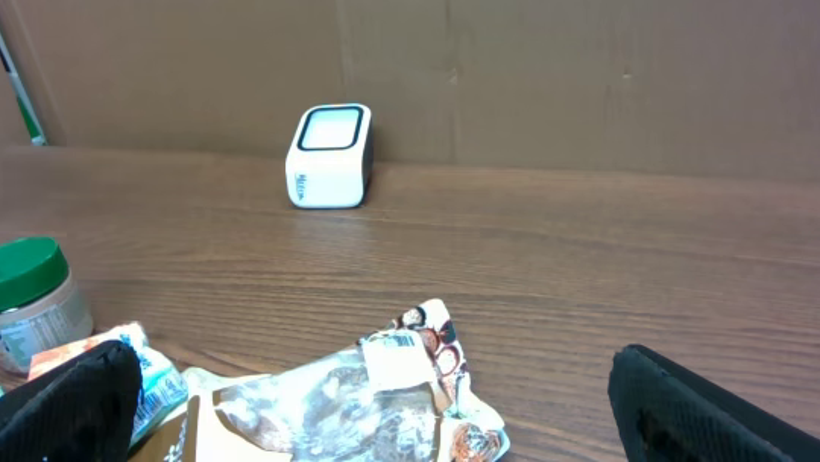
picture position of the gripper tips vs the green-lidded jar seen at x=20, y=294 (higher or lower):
lower
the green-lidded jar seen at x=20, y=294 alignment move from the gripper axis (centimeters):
left: 25 and down: 14
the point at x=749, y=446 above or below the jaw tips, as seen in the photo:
below
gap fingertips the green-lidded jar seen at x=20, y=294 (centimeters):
35
